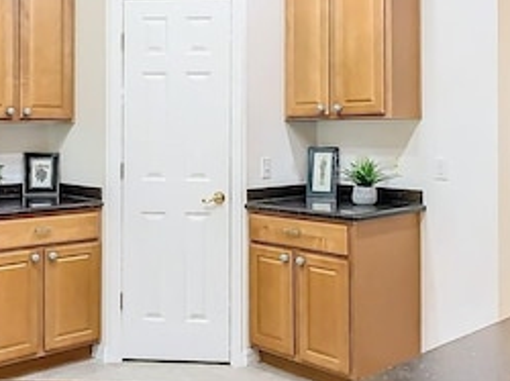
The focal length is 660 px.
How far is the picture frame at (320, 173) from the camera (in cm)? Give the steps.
Edges: (324, 146), (320, 205)
True size ≈ 34.5 cm
Size in the image = √((324 - 320)² + (205 - 146)²) = 59 px
Depth = focal length · true size / size in the image = 660 · 34.5 / 59 = 385.9 cm
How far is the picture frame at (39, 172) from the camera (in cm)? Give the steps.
Edges: (41, 152), (41, 196)
True size ≈ 26.6 cm
Size in the image = 196 - 152 = 44 px
Depth = focal length · true size / size in the image = 660 · 26.6 / 44 = 399.0 cm
